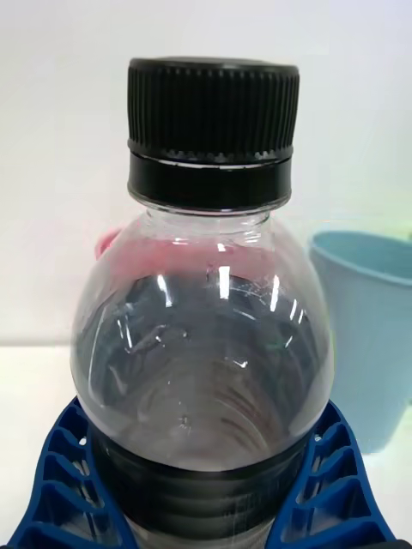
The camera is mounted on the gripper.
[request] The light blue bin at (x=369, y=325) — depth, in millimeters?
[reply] 320mm
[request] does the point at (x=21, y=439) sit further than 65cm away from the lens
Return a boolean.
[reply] false
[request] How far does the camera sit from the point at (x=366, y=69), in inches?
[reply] 16.5in
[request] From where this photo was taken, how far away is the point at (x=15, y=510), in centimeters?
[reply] 29.3cm
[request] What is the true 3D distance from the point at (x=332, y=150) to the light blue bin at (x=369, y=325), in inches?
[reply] 10.1in
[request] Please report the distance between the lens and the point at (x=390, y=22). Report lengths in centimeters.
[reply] 40.4cm
